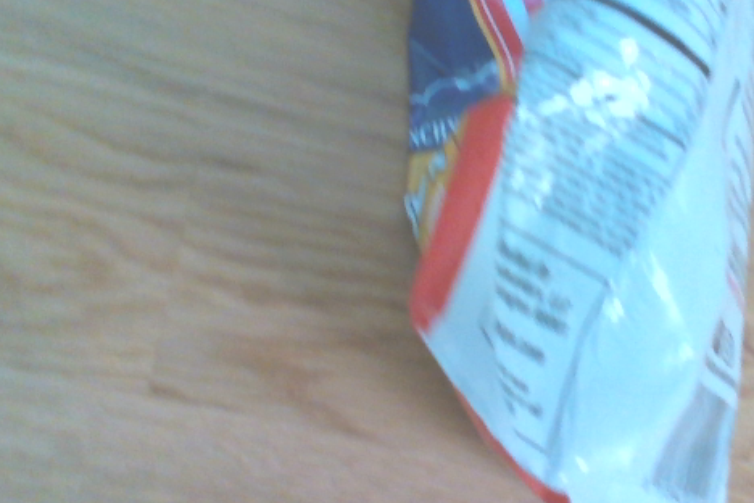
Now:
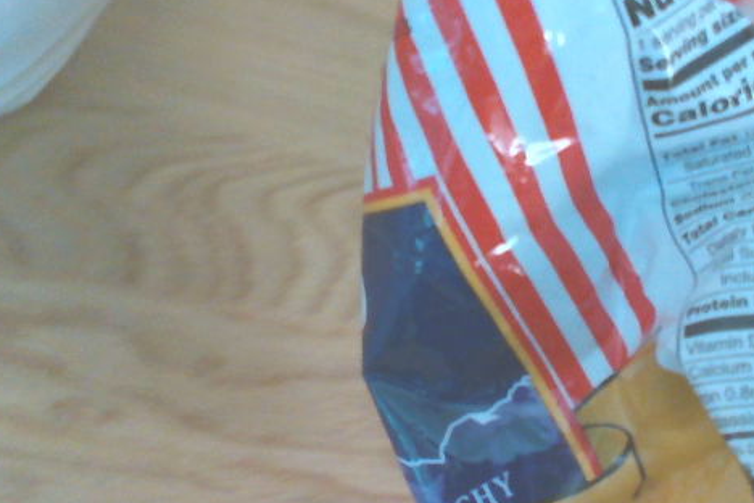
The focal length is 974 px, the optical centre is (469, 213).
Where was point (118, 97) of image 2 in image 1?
out of view
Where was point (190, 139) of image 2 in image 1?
out of view
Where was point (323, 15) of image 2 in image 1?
out of view
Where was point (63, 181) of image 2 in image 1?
out of view
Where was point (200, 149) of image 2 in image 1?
out of view
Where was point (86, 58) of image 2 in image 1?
out of view
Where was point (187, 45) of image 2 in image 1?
out of view
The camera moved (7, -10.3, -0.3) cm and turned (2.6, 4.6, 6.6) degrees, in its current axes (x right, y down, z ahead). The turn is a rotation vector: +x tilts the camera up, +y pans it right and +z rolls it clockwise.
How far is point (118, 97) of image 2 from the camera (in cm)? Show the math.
In image 1: out of view, so can't triangulate
Depth ≈ 29.8 cm
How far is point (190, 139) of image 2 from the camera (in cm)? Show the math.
In image 1: out of view, so can't triangulate
Depth ≈ 30.5 cm
